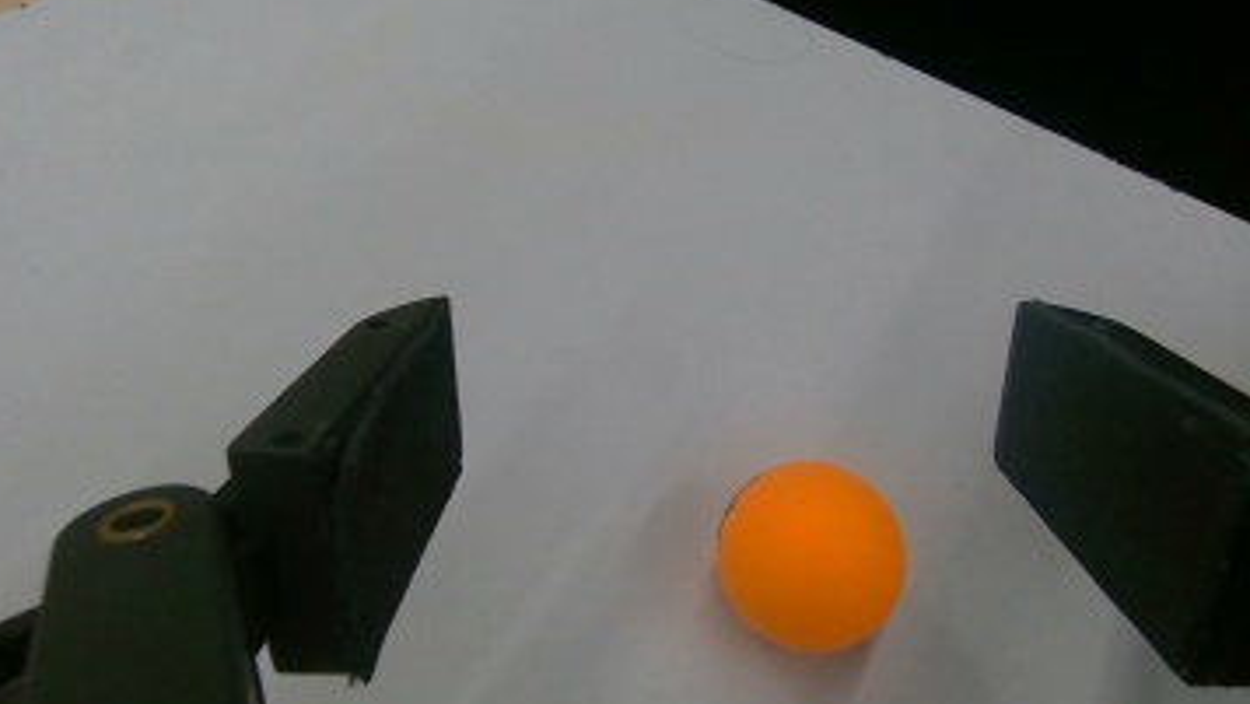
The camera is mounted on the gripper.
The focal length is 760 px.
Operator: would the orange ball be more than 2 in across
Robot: nope
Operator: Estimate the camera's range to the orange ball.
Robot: approximately 6.0 in
